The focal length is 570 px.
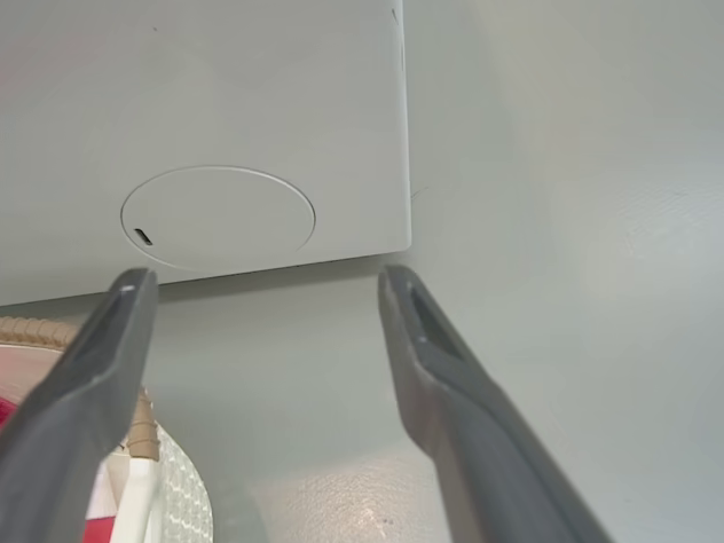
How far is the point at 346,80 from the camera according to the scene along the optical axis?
0.275 meters

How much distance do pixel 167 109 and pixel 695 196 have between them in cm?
36.7

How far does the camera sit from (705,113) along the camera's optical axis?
464mm

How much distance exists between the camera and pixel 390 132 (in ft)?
1.010

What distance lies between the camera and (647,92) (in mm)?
485

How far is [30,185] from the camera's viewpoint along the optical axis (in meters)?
0.301

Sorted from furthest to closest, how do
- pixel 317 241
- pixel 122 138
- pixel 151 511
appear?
pixel 317 241 > pixel 122 138 > pixel 151 511

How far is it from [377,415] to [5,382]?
22.1 centimetres

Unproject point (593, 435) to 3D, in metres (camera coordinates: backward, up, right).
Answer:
(-0.341, -0.095, 0.133)

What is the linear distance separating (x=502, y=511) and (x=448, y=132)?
44.7cm

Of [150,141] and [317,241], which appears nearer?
[150,141]

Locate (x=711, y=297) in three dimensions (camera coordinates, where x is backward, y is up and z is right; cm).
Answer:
(-38.1, -1.6, 22.0)

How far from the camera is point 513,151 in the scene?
1.534 feet

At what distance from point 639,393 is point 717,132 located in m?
0.230

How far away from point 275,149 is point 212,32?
7.9cm

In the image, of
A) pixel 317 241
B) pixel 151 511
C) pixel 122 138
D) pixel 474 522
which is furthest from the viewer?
pixel 317 241

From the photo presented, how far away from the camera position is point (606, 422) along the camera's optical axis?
34.5 cm

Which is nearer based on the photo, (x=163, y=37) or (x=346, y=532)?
(x=163, y=37)

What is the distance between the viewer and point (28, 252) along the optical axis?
354 millimetres

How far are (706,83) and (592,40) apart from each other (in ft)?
0.329

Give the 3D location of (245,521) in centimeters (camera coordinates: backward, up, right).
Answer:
(-32.7, -15.0, -7.0)

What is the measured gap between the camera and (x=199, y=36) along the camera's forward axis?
241mm

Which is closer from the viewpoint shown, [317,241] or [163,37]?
[163,37]
